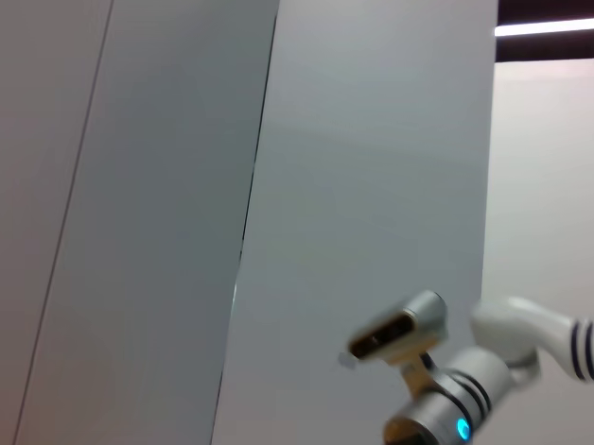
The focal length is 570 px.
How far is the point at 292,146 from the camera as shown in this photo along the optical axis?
103.7 cm

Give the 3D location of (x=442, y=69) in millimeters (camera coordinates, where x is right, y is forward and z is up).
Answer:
(257, 1035, 272)

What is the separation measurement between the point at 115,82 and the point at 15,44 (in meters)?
0.146

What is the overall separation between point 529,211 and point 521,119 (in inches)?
16.95

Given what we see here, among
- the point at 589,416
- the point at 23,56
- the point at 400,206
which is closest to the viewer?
the point at 23,56

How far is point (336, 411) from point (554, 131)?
7.016 ft

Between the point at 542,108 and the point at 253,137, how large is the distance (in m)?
2.006

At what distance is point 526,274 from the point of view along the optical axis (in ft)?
8.185

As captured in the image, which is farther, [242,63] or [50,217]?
[242,63]

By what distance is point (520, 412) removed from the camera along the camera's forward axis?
2.527 m

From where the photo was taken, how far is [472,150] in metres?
0.989

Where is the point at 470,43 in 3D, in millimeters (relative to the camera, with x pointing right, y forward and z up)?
(309, 1041, 319)

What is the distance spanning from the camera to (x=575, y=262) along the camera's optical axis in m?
2.460

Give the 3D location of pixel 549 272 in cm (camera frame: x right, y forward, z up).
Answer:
(106.7, 247.5, -21.3)

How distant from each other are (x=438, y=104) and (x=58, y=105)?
65.5 centimetres

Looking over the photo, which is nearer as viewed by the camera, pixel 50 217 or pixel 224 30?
pixel 50 217

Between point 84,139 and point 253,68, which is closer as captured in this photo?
point 84,139

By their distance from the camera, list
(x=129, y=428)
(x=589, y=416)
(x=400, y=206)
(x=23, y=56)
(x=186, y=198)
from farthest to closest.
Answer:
(x=589, y=416) > (x=400, y=206) > (x=186, y=198) > (x=129, y=428) > (x=23, y=56)

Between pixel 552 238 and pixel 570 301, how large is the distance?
0.275 metres

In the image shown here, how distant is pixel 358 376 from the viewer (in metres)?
0.914

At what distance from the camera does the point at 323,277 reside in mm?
964

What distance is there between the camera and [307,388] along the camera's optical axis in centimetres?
91.9

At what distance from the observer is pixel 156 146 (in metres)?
0.761
